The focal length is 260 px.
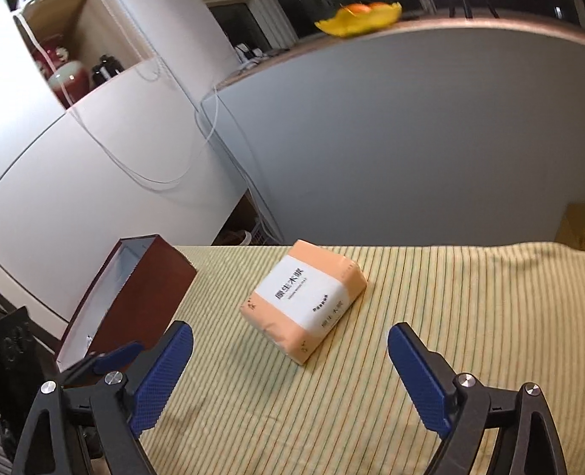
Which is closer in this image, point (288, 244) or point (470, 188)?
point (470, 188)

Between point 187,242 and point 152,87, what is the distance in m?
0.425

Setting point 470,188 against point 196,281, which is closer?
point 196,281

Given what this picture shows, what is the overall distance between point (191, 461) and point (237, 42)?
1.122m

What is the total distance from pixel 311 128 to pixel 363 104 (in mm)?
146

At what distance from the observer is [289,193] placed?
80.3 centimetres

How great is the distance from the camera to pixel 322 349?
24.5 centimetres

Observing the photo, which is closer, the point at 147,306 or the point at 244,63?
the point at 147,306

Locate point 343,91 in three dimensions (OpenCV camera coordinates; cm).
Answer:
(11.0, -31.5, 49.6)

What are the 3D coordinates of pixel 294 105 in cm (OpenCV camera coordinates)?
(0.5, -31.2, 56.5)

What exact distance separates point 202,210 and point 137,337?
0.421 metres

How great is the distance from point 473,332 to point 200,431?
0.305m

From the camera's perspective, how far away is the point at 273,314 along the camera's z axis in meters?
0.245

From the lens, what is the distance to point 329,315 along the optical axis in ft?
0.772

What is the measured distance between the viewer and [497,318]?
179 millimetres

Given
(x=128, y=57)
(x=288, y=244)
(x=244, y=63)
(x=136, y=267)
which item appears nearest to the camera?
(x=136, y=267)

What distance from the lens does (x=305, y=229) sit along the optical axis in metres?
0.908

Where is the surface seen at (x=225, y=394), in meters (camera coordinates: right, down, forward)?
(-0.075, 0.175, 0.250)

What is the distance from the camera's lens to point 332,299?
0.771 feet

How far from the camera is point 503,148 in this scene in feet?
1.374

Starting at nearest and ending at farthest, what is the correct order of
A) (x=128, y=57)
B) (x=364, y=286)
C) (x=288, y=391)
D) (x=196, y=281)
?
(x=288, y=391) → (x=364, y=286) → (x=196, y=281) → (x=128, y=57)

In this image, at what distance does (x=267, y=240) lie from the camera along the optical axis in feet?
3.118

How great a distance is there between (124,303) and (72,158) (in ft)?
1.094
